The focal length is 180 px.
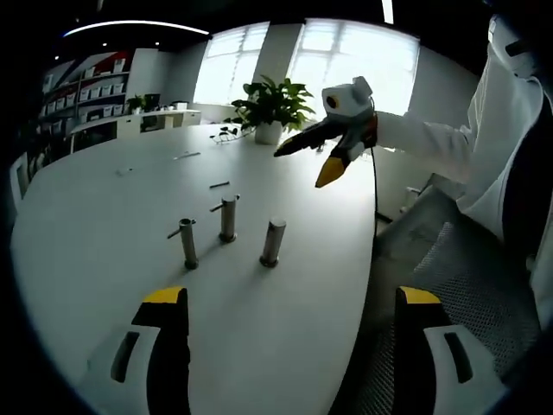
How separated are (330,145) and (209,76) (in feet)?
11.257

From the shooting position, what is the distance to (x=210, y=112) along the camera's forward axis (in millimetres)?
3170

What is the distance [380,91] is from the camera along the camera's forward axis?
178.2 cm

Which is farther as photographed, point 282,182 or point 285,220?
point 282,182

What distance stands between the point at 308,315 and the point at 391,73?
8.965 feet

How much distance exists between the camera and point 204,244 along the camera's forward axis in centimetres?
23.1

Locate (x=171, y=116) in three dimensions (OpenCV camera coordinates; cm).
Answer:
(-219.2, -178.7, 259.0)

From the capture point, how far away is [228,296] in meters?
0.176

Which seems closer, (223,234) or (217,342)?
(217,342)

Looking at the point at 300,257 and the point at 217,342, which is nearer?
the point at 217,342

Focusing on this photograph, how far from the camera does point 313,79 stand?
83.13 inches

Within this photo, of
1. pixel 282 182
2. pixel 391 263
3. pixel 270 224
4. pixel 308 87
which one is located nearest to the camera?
pixel 270 224

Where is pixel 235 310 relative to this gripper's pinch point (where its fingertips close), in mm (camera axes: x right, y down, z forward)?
(-58, 44, 48)

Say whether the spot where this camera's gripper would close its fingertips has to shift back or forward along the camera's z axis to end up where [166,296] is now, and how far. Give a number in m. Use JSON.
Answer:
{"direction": "back", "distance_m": 0.039}

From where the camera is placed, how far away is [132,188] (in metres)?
0.288

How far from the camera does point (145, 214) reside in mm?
239

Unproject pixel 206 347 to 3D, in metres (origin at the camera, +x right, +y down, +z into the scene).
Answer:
(-0.074, 0.123, 0.120)

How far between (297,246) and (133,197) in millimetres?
329

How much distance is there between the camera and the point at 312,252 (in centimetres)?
27.2

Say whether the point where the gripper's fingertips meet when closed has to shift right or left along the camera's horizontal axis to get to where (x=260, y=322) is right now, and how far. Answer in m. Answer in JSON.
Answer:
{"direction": "left", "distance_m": 0.031}

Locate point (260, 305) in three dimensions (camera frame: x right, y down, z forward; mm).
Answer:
(-30, 101, 177)

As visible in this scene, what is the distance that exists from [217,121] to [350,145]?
371.6cm

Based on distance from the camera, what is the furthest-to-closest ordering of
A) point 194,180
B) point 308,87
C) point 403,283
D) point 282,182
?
1. point 308,87
2. point 282,182
3. point 194,180
4. point 403,283

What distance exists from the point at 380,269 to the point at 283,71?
292.0 cm

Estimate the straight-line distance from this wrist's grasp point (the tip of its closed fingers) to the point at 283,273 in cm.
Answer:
11.2

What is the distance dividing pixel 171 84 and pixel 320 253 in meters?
5.770

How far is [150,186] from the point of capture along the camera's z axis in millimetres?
311
